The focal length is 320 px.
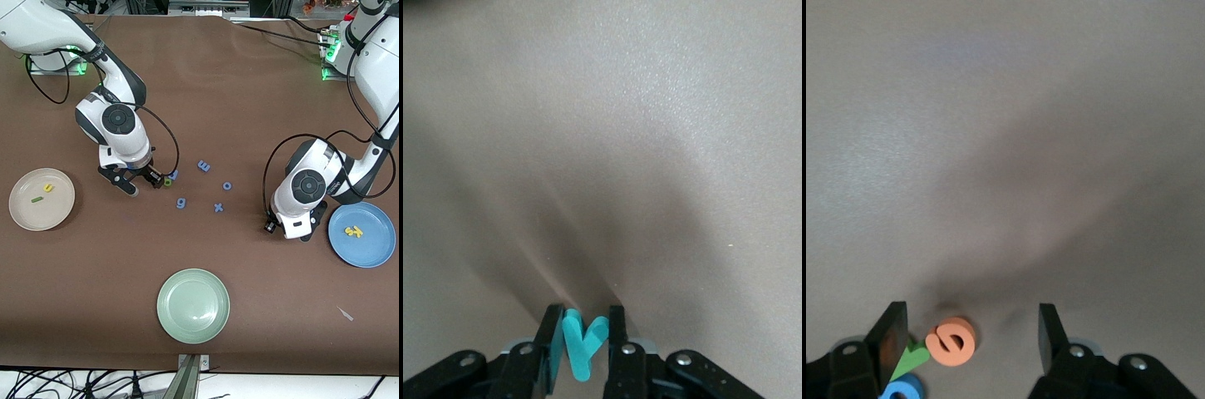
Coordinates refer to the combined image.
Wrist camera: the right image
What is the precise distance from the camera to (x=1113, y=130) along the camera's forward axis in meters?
0.17

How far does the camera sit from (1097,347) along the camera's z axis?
173 millimetres

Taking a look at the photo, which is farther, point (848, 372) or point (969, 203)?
point (969, 203)

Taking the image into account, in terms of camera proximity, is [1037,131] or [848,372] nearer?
[848,372]

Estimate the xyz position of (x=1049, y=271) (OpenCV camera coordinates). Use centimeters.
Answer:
(2.4, 3.9, 17.7)

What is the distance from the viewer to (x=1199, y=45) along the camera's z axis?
16.1 cm

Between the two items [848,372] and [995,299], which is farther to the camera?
[995,299]

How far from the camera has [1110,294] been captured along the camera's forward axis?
178 mm

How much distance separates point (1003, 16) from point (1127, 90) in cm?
7.2

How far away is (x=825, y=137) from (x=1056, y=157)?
0.401 feet

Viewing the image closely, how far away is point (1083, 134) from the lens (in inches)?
6.57

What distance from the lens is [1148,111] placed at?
165 millimetres

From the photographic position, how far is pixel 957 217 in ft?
0.57

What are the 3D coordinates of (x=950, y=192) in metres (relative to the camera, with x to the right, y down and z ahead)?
(-0.029, -0.004, 0.171)

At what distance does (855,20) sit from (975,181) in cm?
10.1

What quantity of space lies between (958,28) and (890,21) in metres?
0.04

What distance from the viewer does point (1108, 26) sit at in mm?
160
